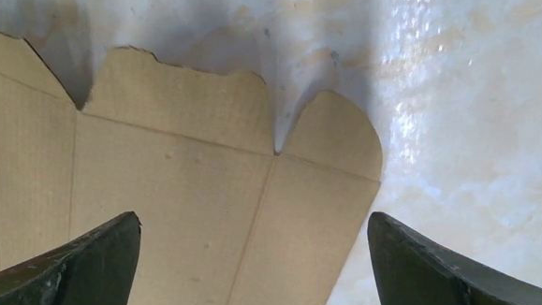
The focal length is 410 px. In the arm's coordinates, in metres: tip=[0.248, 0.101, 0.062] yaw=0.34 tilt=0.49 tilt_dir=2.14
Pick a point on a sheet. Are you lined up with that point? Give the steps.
Sheet: pixel (176, 188)
Where the gripper would land: (267, 165)
Error right in the picture ≈ -0.046 m
Error up in the picture ≈ -0.017 m
Picture right, in the arm's axes = (cos(yaw), sin(yaw)) = (cos(0.34), sin(0.34)) = (0.943, 0.333)
Picture up, in the arm's axes = (-sin(yaw), cos(yaw)) = (-0.333, 0.943)
Move = error right × picture right + error up × picture up = -0.046 × (0.943, 0.333) + (-0.017) × (-0.333, 0.943) = (-0.038, -0.031) m
Goal = tip + move = (0.248, 0.101) + (-0.038, -0.031) = (0.210, 0.070) m
Length of the move = √((-0.038)² + (-0.031)²) = 0.049 m
Lined up (within 0.02 m)? 0.049 ≥ 0.02, so no
